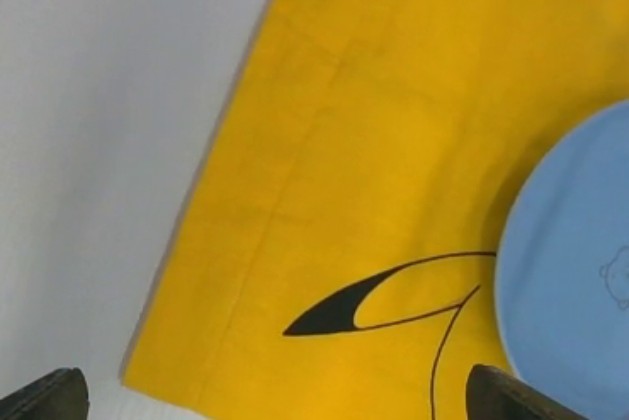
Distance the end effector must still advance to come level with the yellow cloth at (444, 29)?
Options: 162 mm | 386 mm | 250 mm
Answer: 250 mm
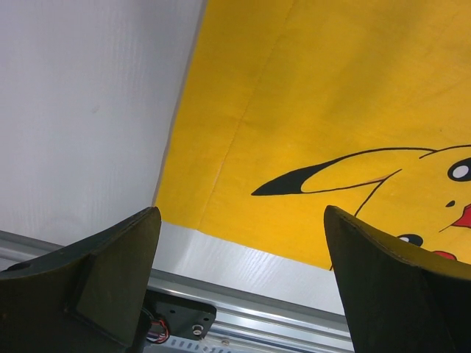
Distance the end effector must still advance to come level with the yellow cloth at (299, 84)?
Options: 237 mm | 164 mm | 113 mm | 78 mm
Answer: 78 mm
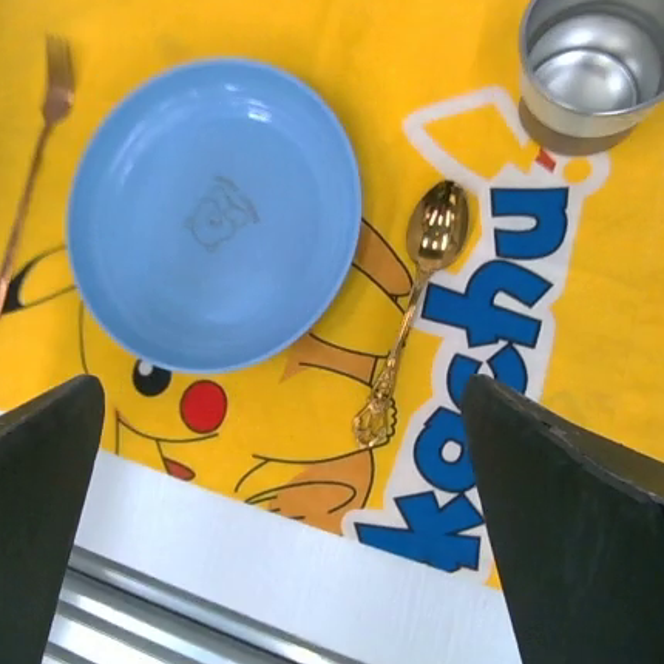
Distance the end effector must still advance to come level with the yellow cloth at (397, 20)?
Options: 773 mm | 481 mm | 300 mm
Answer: 300 mm
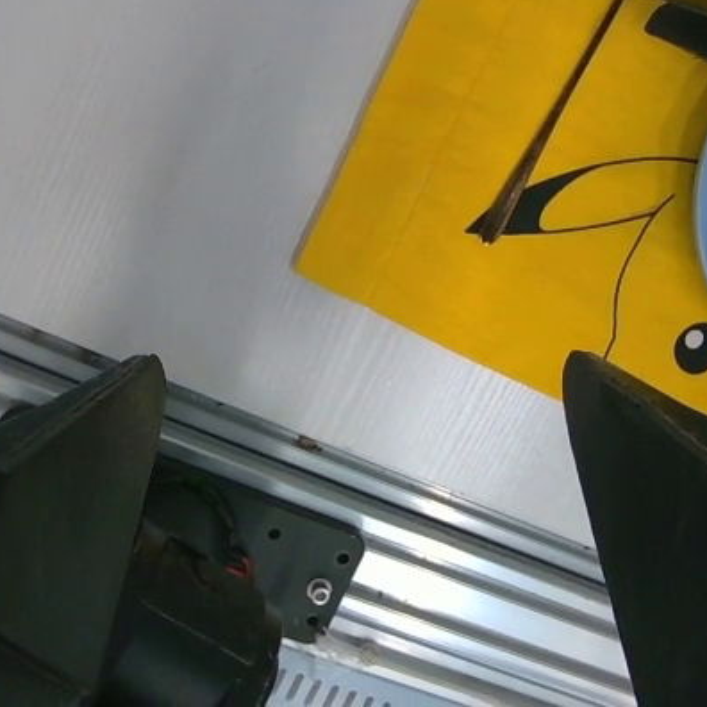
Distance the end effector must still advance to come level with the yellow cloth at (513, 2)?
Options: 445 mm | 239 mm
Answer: 239 mm
